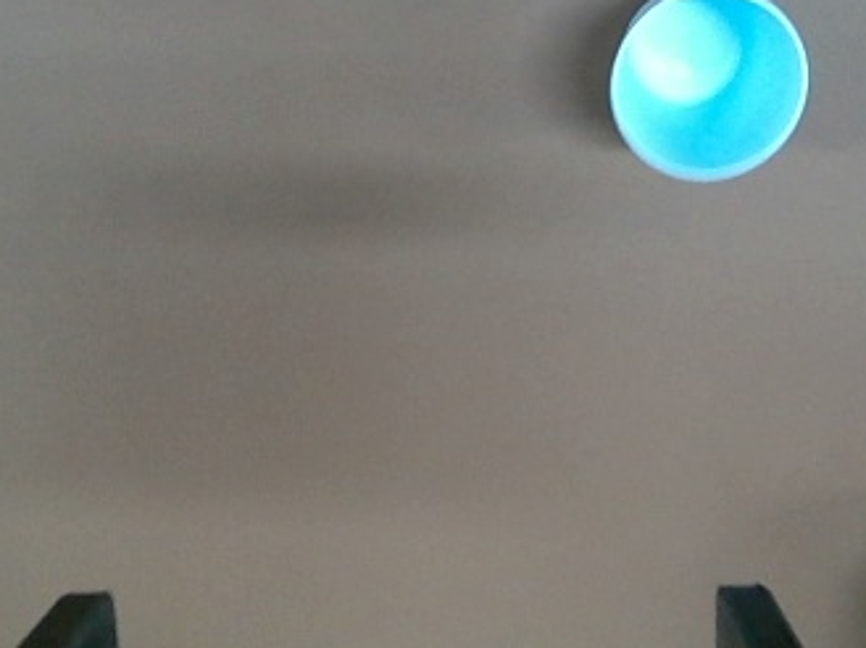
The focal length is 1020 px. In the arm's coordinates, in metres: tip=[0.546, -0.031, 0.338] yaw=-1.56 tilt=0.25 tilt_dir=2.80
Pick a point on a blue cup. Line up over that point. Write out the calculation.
Blue cup: at (712, 67)
Going straight down, the gripper lands at: (520, 107)
Gap right in the image: about 0.088 m
Gap up in the image: about 0.021 m
Image right, in the arm's axes = (cos(yaw), sin(yaw)) = (cos(-1.56), sin(-1.56)) = (0.011, -1.000)
Image up, in the arm's axes = (-sin(yaw), cos(yaw)) = (1.000, 0.011)
Move = gap right * image right + gap up * image up = 0.088 * (0.011, -1.000) + 0.021 * (1.000, 0.011) = (0.022, -0.088) m
New position = tip + move = (0.546, -0.031) + (0.022, -0.088) = (0.568, -0.119) m
Length of the move = sqrt(0.022^2 + (-0.088)^2) = 0.091 m
Already lined up (within 0.02 m)? 0.091 >= 0.02, so no
